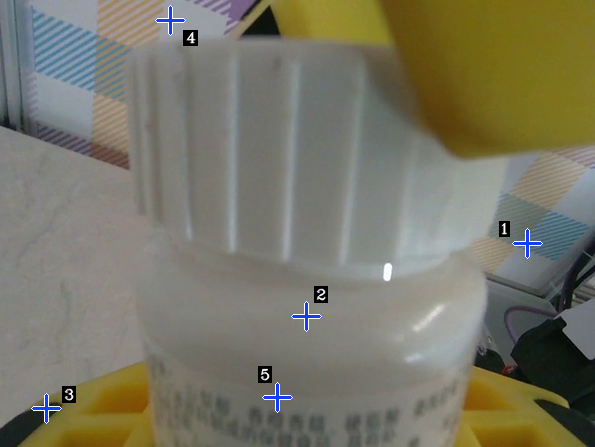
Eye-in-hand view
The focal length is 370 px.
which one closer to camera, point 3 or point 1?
point 3
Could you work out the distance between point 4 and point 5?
roughly 58.4 centimeters
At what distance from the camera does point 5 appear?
roughly 4.8 centimeters
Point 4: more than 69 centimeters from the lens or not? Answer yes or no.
no
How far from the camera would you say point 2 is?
roughly 4.8 centimeters
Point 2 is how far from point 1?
roughly 76.1 centimeters
